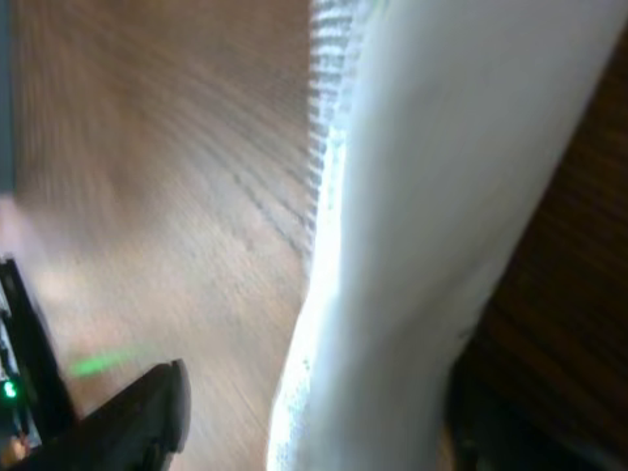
Roughly how far is the surface at (558,338) from the surface at (178,349) in the actual scene, in centimeters?
16.8 centimeters
I'd like to know the distance between the surface at (297,56) and the surface at (619,42). I need it in centimeters.
8.0 centimeters
what is distance of the surface at (619,42) to the camera
I need it in centimeters.
7.1 centimeters
20 centimeters: is the surface at (55,421) farther than that from the camera? Yes or no?
yes
Distance between the surface at (459,18) and the surface at (55,421) please
I need it in centimeters.
44.3 centimeters
